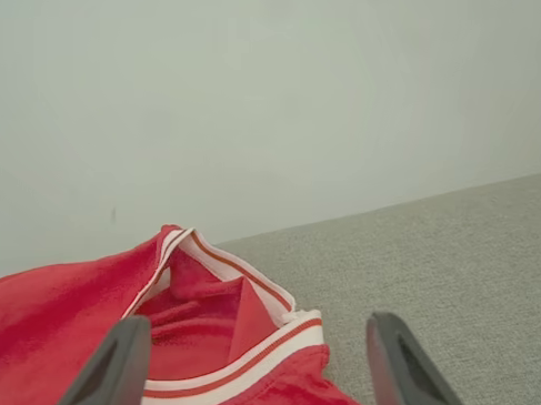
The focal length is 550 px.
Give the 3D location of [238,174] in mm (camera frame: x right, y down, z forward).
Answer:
(-34, -28, 610)

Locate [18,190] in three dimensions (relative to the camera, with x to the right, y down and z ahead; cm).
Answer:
(-27.0, -1.2, 60.0)

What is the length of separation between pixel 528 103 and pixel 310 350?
49.7 cm

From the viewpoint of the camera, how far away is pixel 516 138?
616 mm

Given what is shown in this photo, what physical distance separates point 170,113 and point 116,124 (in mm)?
57

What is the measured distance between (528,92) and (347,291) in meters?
0.394

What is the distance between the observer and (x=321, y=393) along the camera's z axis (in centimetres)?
20.3

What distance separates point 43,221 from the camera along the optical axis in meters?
0.611

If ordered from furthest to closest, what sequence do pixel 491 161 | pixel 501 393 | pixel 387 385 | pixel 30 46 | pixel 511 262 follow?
1. pixel 491 161
2. pixel 30 46
3. pixel 511 262
4. pixel 501 393
5. pixel 387 385

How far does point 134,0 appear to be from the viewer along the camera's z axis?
562 millimetres

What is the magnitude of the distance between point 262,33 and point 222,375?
416 mm

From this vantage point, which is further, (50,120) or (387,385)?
(50,120)

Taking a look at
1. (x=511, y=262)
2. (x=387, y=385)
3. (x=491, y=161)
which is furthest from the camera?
(x=491, y=161)

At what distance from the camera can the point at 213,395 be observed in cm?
22.9

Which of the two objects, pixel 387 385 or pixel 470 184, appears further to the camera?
pixel 470 184

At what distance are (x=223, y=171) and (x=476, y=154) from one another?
10.94 inches

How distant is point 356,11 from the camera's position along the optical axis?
574mm

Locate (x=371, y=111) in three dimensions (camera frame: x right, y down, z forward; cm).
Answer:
(10.7, -9.3, 60.1)

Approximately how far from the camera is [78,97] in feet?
1.905

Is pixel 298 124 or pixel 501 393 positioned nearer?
pixel 501 393

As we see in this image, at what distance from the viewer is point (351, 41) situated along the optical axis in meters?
0.582

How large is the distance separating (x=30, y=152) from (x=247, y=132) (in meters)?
0.227

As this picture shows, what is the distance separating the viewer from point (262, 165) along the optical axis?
0.609m
